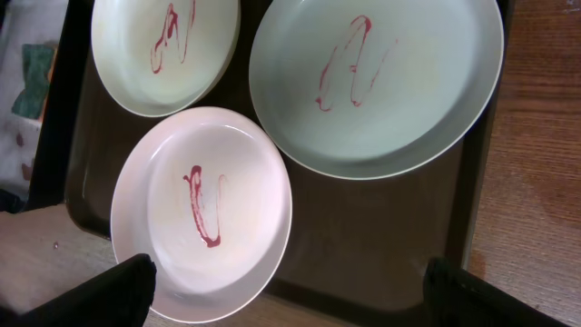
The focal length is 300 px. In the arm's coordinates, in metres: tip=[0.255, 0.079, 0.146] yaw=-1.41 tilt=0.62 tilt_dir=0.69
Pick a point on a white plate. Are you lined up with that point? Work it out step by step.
White plate: pixel (201, 209)
Going straight down, the gripper lands at: (352, 223)
Offset right in the image ≈ -0.136 m
Offset up in the image ≈ 0.008 m
Image right, in the arm's axes = (cos(yaw), sin(yaw)) = (cos(-1.41), sin(-1.41)) = (0.160, -0.987)
Image up, in the arm's axes = (-sin(yaw), cos(yaw)) = (0.987, 0.160)
Move = offset right · image right + offset up · image up = -0.136 · (0.160, -0.987) + 0.008 · (0.987, 0.160) = (-0.014, 0.136) m
Target = tip + move = (0.255, 0.079) + (-0.014, 0.136) = (0.241, 0.215) m
Distance to move = √((-0.014)² + 0.136²) = 0.137 m
Lined up (within 0.02 m)? 0.137 ≥ 0.02, so no
